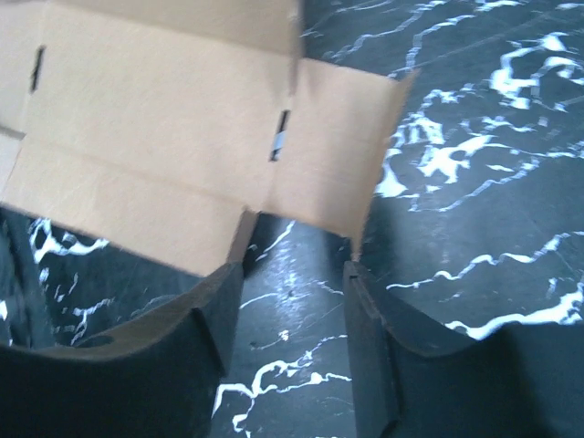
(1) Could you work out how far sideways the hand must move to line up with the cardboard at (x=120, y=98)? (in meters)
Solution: 0.112 m to the left.
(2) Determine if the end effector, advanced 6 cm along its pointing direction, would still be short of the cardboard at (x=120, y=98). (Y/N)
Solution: Y.
